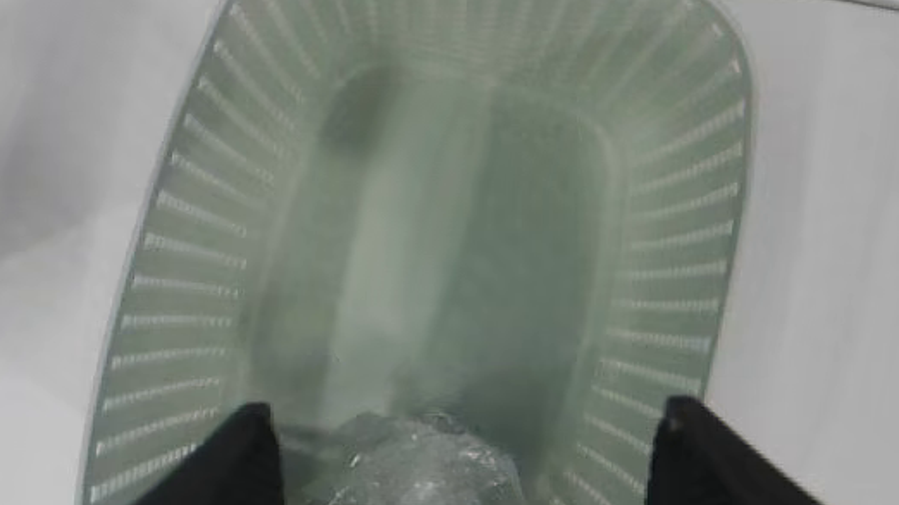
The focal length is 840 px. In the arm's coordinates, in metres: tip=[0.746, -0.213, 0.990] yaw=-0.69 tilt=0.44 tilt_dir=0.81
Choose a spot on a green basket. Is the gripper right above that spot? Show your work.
Green basket: at (453, 171)
Going straight down, the gripper lands at: (434, 320)
Offset right in the image: about 0.008 m
Offset up in the image: about 0.056 m
Image right, in the arm's axes = (cos(yaw), sin(yaw)) = (cos(-0.69), sin(-0.69)) = (0.771, -0.637)
Image up, in the arm's axes = (-sin(yaw), cos(yaw)) = (0.637, 0.771)
Move = offset right * image right + offset up * image up = 0.008 * (0.771, -0.637) + 0.056 * (0.637, 0.771) = (0.042, 0.038) m
New position = tip + move = (0.746, -0.213) + (0.042, 0.038) = (0.788, -0.175) m
Distance to move = sqrt(0.042^2 + 0.038^2) = 0.057 m
Lined up (within 0.02 m)? 0.057 >= 0.02, so no
